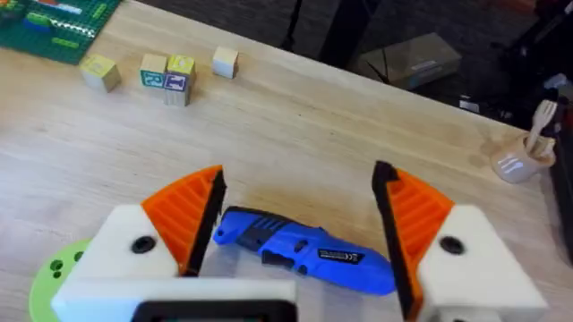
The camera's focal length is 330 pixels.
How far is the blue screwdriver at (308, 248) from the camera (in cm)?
33.7
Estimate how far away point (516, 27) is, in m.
2.36
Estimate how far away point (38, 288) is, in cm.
28.2
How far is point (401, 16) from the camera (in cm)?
211.3
